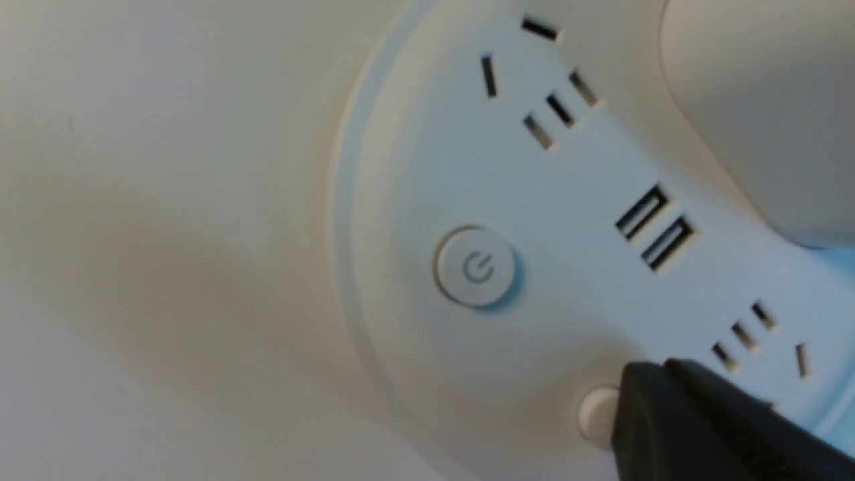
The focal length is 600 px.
measured distance the small round button seen at (594, 415) to the power button seen at (476, 267) (centimeters) = 3.8
the power button seen at (476, 267) est. width (centimeters) = 1.6
the small round button seen at (594, 415) actual length (centimeters) = 1.1
estimated depth of the small round button seen at (594, 415) (centimeters) = 11.9
